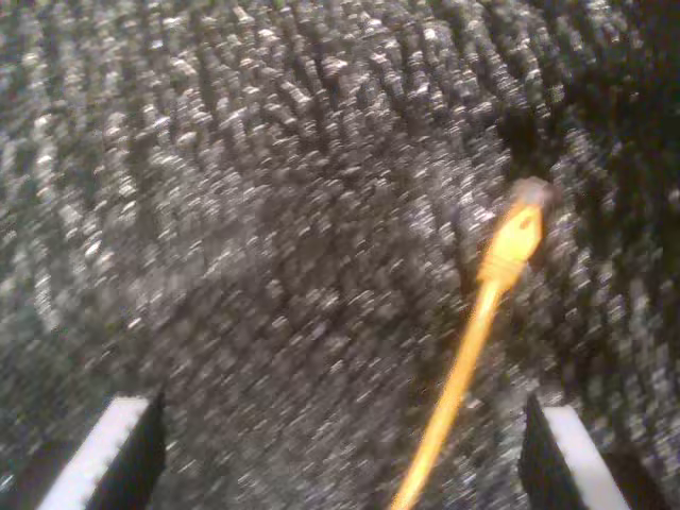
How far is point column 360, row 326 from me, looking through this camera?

22.8 cm.

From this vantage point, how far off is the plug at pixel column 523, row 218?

21.4 cm.

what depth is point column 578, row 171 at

23.1 cm.

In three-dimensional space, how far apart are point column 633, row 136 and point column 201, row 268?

16.0 cm.

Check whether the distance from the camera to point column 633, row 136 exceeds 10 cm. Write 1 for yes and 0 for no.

1

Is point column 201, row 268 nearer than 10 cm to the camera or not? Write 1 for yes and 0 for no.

0

